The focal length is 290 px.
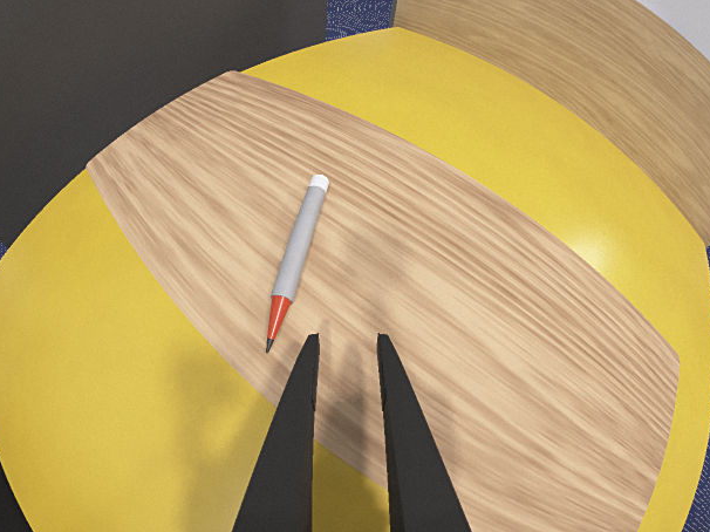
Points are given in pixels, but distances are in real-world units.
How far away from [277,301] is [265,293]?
0.061ft

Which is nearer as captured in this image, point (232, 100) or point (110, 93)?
point (232, 100)

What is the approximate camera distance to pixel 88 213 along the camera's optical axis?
0.635 ft

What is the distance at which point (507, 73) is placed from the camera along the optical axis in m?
0.40

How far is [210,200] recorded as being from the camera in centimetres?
20.5

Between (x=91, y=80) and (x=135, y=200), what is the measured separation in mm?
362

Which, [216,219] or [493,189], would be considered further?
[493,189]

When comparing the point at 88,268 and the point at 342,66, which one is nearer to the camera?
the point at 88,268

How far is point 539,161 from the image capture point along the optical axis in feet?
0.88

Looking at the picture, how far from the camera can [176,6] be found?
302mm

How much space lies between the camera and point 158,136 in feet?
0.81

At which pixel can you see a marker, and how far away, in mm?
[295,256], 171 mm

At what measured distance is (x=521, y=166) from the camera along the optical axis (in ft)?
0.84

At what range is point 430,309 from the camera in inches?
6.88

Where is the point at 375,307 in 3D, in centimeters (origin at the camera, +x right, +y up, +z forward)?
(1.2, -2.5, 17.3)

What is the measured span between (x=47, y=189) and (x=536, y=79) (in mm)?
899

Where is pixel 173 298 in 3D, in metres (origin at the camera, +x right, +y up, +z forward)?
(-0.117, -0.020, 0.165)

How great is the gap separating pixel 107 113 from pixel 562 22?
0.78m
